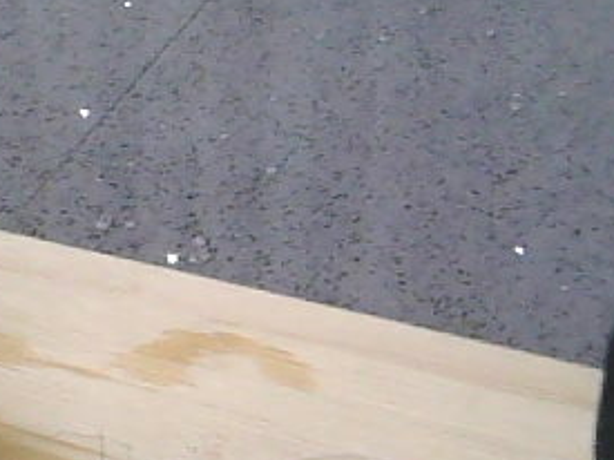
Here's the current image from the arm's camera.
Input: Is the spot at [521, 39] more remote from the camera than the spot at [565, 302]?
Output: Yep
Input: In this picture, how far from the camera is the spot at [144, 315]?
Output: Roughly 12.9 inches
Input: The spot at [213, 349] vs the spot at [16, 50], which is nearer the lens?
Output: The spot at [213, 349]
